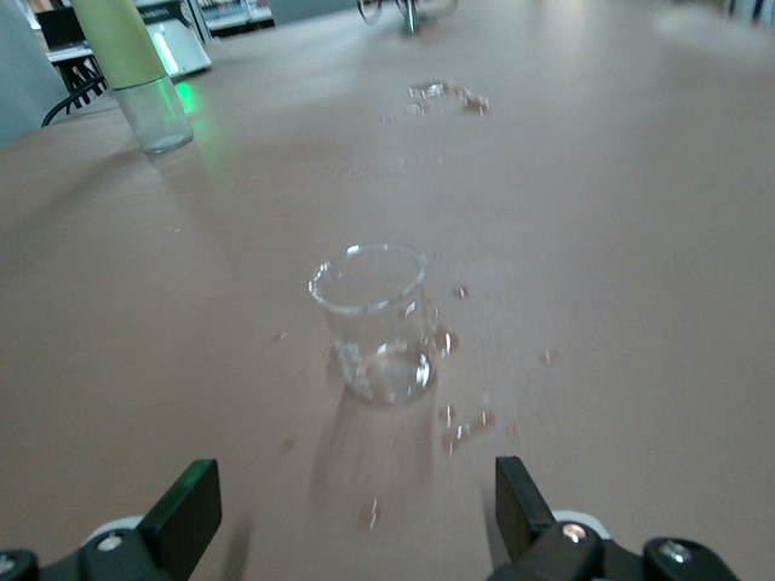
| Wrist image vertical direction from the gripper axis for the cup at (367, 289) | Up. |
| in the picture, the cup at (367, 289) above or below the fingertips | Above. |
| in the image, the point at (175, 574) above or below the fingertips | Below. |
